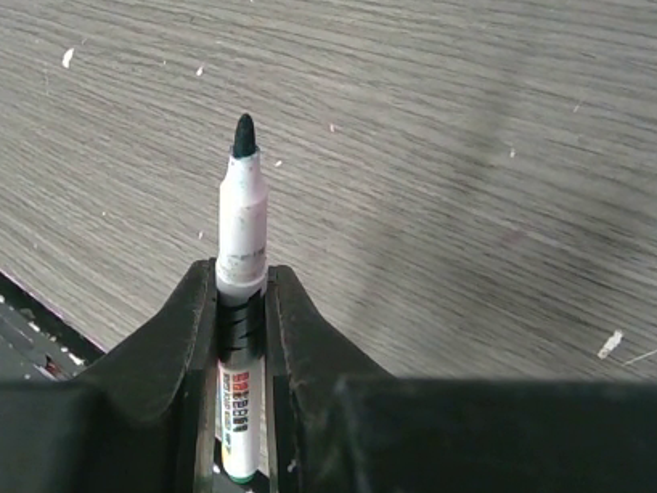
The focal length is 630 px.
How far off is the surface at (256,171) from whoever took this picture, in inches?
Maybe 4.0 in.

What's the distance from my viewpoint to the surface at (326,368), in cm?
Close to 8.5 cm.

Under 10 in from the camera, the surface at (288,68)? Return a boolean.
true

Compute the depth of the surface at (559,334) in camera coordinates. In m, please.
About 0.176 m.

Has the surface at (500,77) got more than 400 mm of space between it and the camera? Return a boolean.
false

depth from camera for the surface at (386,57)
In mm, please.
Maybe 191 mm.

